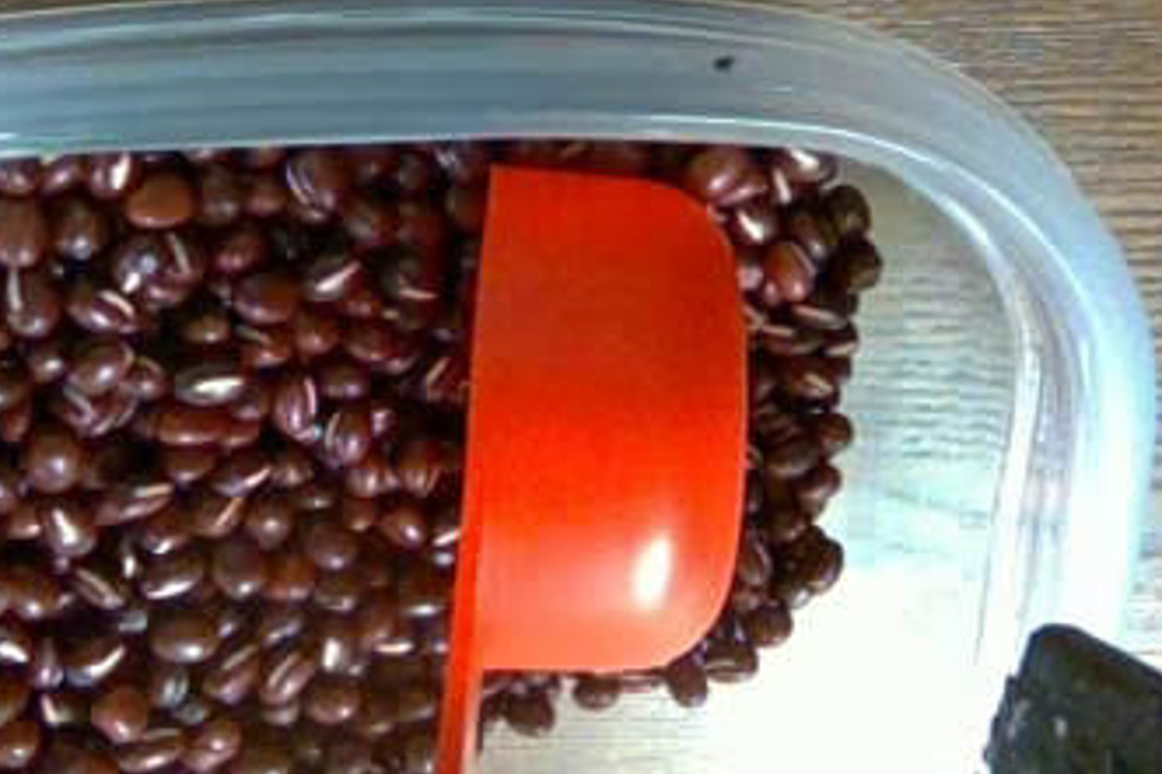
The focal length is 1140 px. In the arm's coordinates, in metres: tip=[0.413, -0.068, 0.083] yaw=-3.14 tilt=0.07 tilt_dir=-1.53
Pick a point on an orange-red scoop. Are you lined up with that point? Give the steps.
Orange-red scoop: at (586, 401)
Spot straight below the gripper: (473, 536)
Offset right in the image ≈ 0.011 m
Offset up in the image ≈ 0.012 m
Image right, in the arm's axes = (cos(yaw), sin(yaw)) = (cos(-3.14), sin(-3.14)) = (-1.000, -0.002)
Image up, in the arm's axes = (-sin(yaw), cos(yaw)) = (0.002, -1.000)
Move = offset right * image right + offset up * image up = 0.011 * (-1.000, -0.002) + 0.012 * (0.002, -1.000) = (-0.011, -0.012) m
Target = tip + move = (0.413, -0.068) + (-0.011, -0.012) = (0.402, -0.080) m
Distance to move = sqrt((-0.011)^2 + (-0.012)^2) = 0.016 m
Lined up (within 0.02 m)? 0.016 < 0.02, so yes
